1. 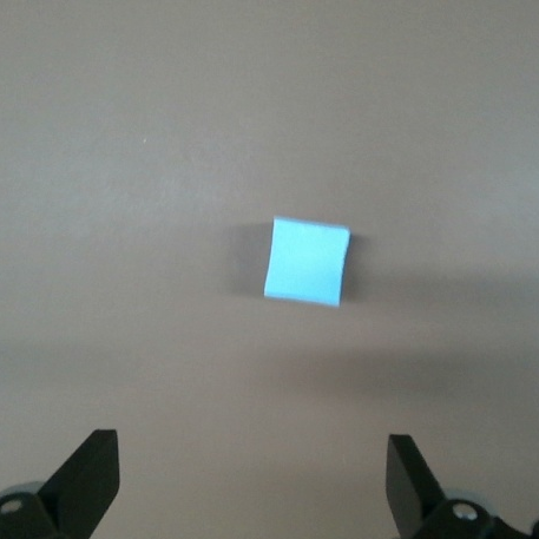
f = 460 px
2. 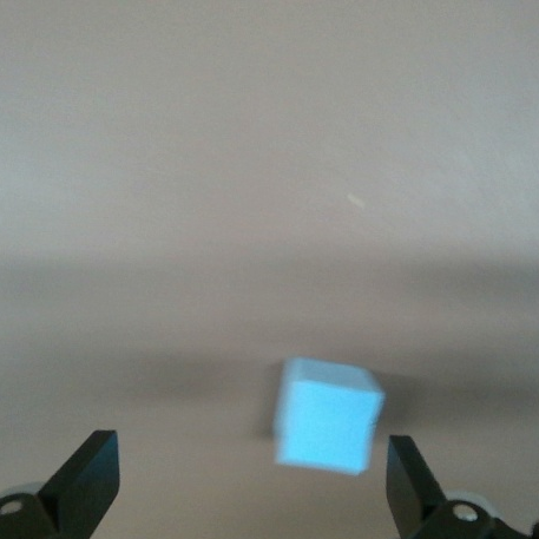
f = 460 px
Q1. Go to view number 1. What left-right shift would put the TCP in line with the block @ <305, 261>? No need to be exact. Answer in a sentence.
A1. I'd say 28mm to the right.

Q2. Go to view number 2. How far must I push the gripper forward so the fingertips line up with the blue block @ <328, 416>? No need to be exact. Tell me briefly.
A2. 143mm along the approach axis.

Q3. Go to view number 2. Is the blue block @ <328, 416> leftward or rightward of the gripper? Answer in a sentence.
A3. I'm going with right.

